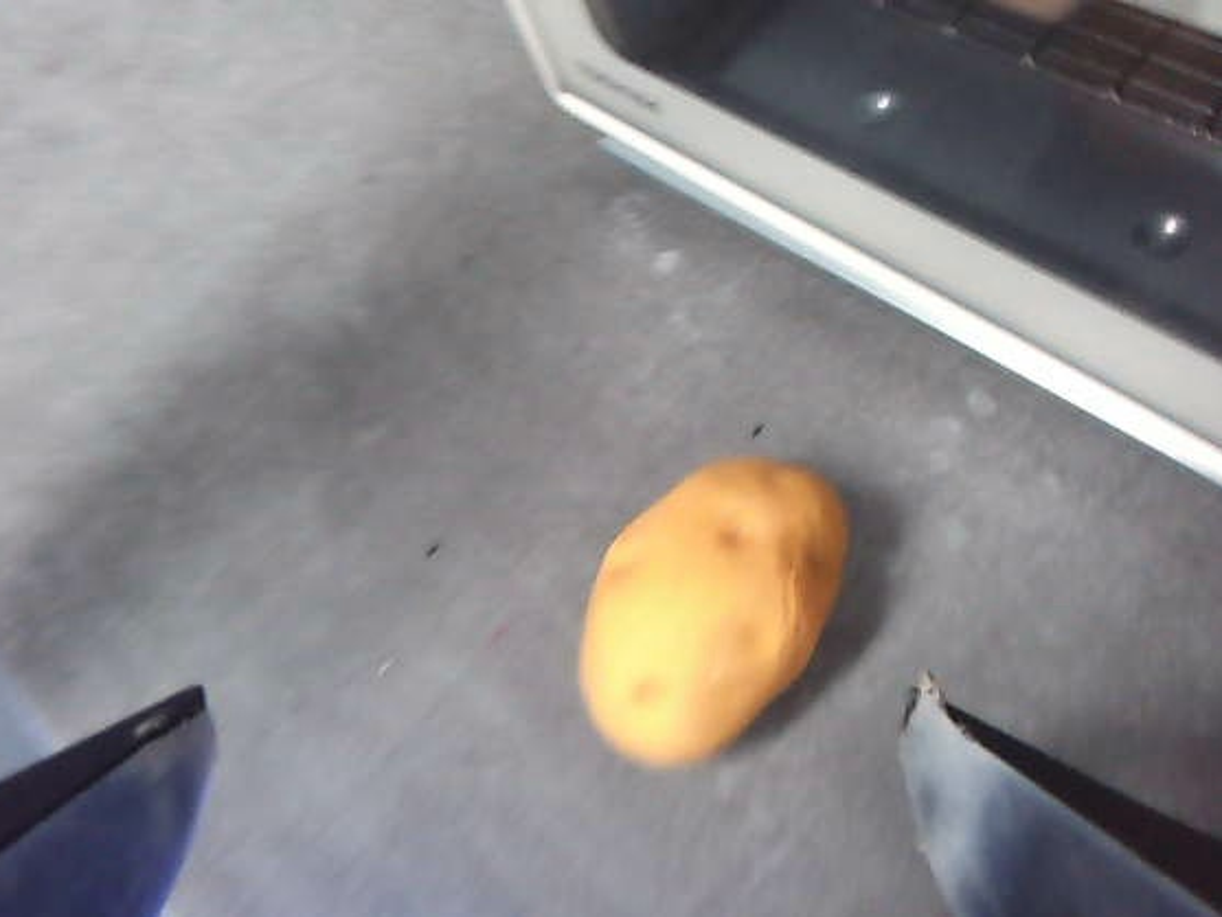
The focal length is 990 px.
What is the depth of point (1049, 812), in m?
0.099
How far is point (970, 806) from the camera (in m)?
0.114
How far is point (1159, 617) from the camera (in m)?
0.275
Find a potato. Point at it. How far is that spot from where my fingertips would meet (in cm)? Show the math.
Where the fingertips would meet: pixel (561, 713), depth ≈ 13.4 cm
Potato: pixel (716, 586), depth ≈ 26.2 cm
Ahead = object depth − fingertip depth = 26.2 − 13.4 = 12.8 cm
Right of the fingertips ≈ 4.1 cm
Down from the fingertips ≈ -0.9 cm
Distance = √(ahead² + right² + down²) = √(12.8² + 4.1² + (-0.9)²) = 13.5 cm
